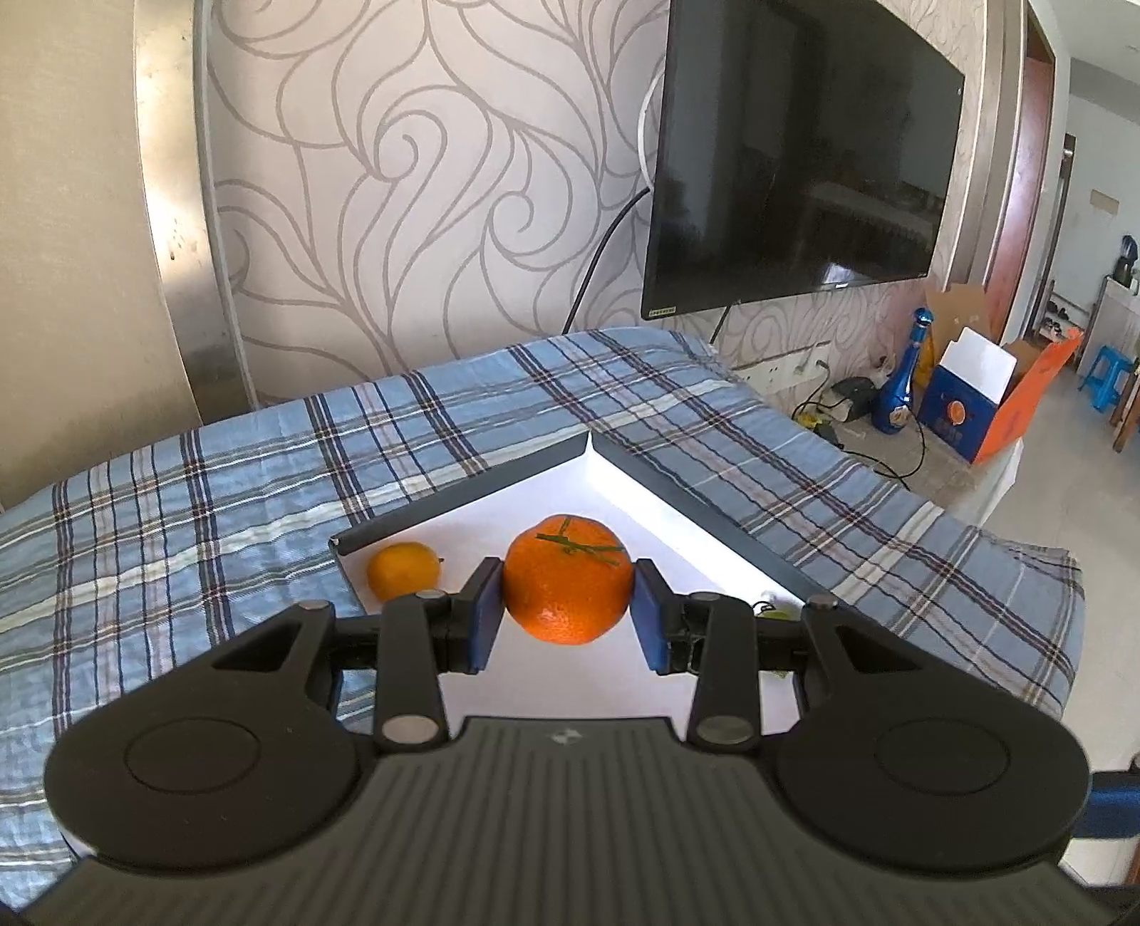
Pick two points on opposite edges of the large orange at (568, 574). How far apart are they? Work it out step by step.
Real span ≈ 3.6 cm
Edge pixels: (568, 514), (568, 645)
Span in the image = 645 − 514 = 131 px
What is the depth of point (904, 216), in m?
0.848
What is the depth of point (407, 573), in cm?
25.0
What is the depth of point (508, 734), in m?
0.059
